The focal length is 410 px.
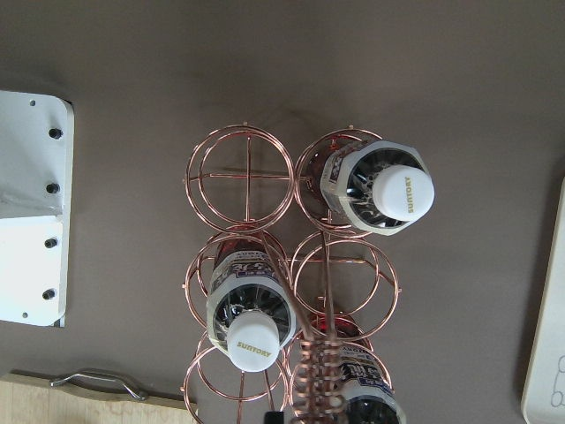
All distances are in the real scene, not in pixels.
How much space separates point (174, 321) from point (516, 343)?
1.250 feet

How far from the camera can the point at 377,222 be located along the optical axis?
267 mm

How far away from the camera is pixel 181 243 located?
0.459m

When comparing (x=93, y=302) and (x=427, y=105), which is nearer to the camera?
(x=427, y=105)

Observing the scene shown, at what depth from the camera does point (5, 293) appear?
1.512 feet

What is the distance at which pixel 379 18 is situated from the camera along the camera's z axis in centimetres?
41.5

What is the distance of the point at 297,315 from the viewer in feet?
0.869

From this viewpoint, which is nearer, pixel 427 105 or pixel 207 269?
pixel 427 105

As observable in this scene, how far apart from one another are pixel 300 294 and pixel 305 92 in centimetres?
21.9

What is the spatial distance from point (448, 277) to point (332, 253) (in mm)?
127

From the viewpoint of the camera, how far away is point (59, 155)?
0.439 m

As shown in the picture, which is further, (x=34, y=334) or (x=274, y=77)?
(x=34, y=334)

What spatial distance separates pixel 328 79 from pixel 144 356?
0.373 m

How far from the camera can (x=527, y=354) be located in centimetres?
44.8

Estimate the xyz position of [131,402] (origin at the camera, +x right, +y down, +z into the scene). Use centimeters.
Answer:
(-17.4, 21.5, 46.9)

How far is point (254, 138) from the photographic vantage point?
43.9 cm

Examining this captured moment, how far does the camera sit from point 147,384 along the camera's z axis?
48.3 centimetres

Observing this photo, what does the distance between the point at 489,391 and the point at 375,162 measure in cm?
34.4

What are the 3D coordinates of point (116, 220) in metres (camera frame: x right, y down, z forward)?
(-0.186, 0.007, 0.460)

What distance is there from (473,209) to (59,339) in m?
0.491

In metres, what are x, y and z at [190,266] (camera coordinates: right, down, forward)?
(-0.103, 0.057, 0.454)
